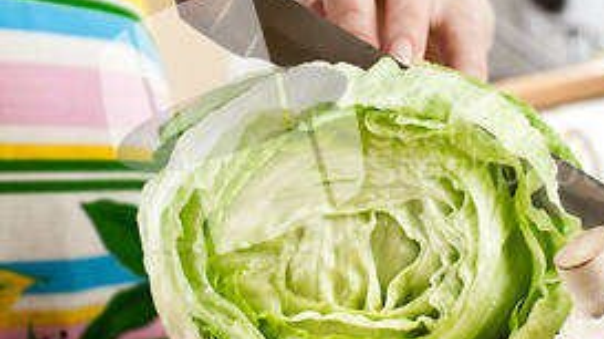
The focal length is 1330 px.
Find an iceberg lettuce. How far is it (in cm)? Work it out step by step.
Position in the image: (357, 242)
Edges: (140, 220), (552, 260)
Span in the image = √((552 - 140)² + (260 - 220)²) = 414 px
Real span ≈ 14.0 cm
Depth = focal length · real span / span in the image = 1330 · 14.0 / 414 = 45.0 cm
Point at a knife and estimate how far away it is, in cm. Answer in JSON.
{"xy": [306, 40], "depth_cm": 48.6}
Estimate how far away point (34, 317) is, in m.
0.596
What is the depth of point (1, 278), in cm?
59.3
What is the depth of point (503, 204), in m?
0.452
